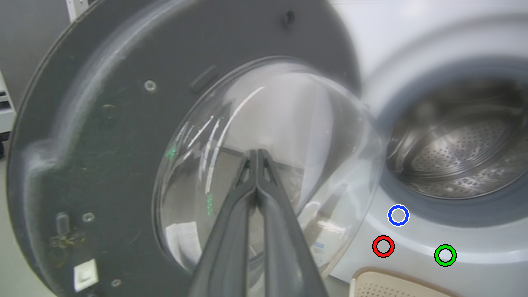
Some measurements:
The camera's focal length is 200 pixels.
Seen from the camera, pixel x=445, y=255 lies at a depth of 433 mm.
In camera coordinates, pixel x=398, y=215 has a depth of 468 mm.
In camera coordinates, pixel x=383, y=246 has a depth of 494 mm.
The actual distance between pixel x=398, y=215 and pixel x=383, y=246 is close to 92 mm.
